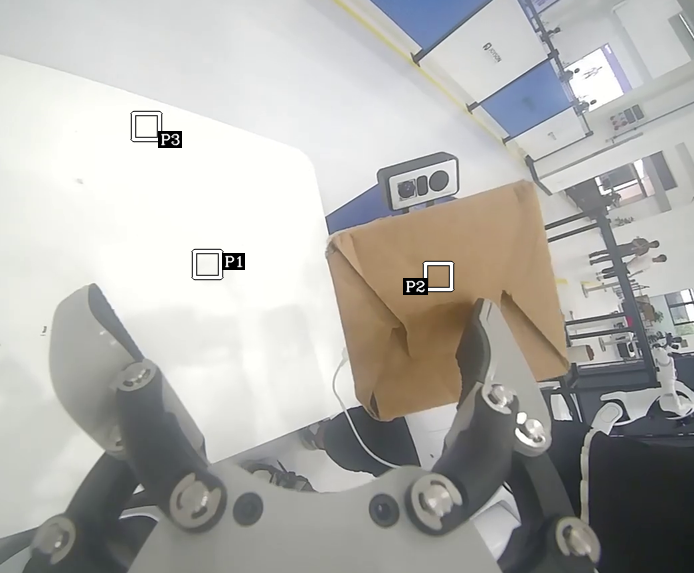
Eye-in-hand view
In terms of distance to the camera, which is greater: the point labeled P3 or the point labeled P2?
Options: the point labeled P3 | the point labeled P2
the point labeled P3

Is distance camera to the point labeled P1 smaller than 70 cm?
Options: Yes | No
Yes

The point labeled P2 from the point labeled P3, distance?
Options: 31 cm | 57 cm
57 cm

